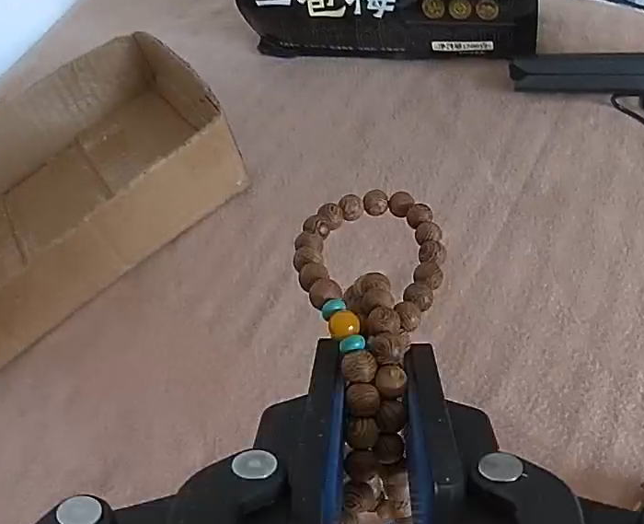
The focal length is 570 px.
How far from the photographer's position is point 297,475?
8.3 cm

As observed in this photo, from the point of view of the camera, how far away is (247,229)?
0.352 m

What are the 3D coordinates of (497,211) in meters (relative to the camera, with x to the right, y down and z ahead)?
(0.104, -0.029, 0.323)

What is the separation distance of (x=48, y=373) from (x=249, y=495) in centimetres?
29.2

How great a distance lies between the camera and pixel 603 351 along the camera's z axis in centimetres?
26.0

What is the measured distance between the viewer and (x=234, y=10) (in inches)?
20.09

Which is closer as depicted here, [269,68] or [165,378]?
[165,378]

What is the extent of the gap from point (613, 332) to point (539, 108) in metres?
0.175

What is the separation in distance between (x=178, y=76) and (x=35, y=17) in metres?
0.332

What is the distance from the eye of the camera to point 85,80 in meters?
0.414

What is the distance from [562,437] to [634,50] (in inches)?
12.31

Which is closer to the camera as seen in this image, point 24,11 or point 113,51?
point 113,51

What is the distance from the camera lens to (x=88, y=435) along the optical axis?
0.955 feet

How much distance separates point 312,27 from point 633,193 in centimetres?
27.0

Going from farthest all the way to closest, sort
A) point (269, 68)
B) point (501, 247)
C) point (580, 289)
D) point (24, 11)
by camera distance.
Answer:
point (24, 11) > point (269, 68) > point (501, 247) > point (580, 289)

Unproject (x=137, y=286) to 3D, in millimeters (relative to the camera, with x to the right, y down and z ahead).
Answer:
(-116, 17, 342)

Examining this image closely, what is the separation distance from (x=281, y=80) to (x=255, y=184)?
0.110m

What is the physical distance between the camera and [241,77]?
0.446 metres

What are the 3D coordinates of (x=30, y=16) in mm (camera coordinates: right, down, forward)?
(-349, -277, 556)

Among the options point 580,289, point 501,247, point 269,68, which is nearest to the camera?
point 580,289

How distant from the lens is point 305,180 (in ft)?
1.197

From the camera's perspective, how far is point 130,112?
436 millimetres

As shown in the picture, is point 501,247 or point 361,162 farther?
point 361,162
